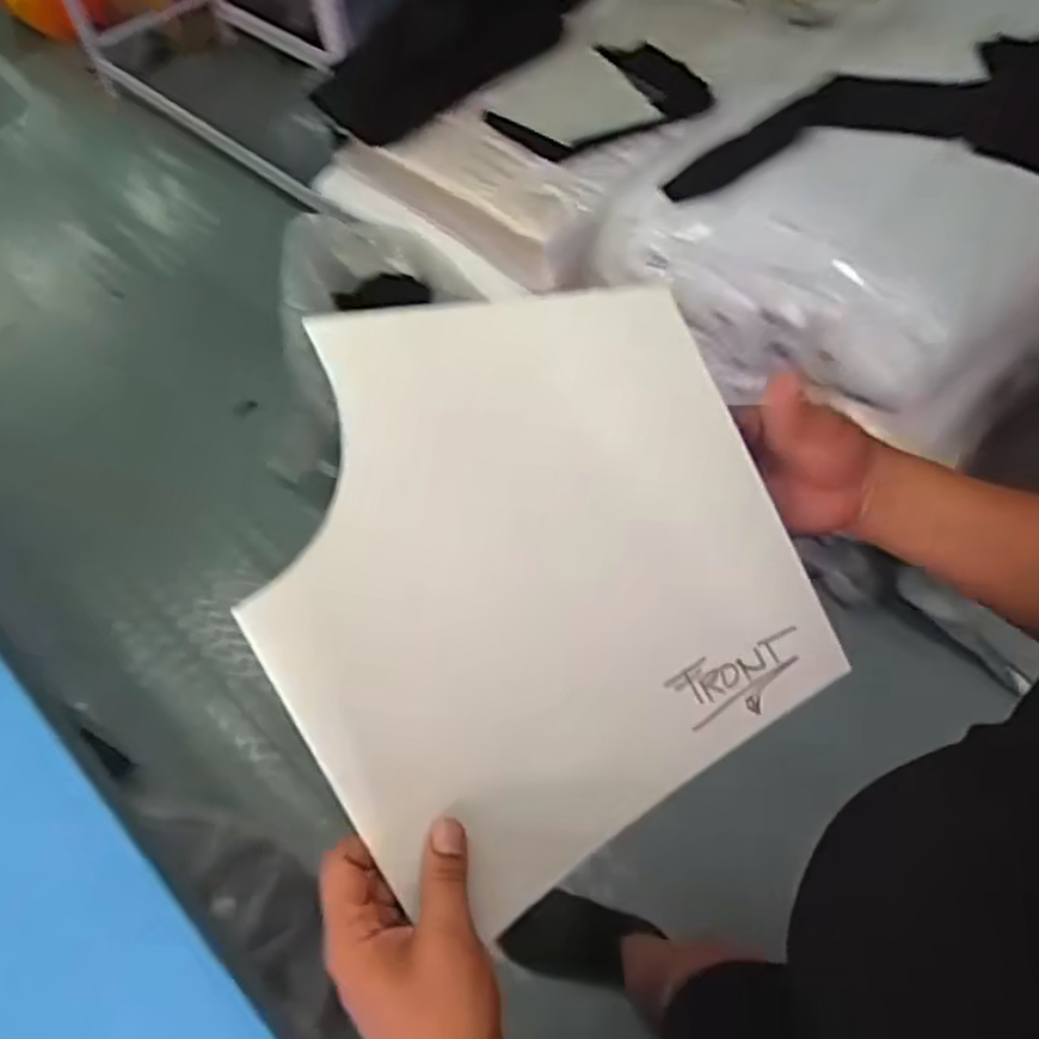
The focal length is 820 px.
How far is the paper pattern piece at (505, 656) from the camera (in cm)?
45.6
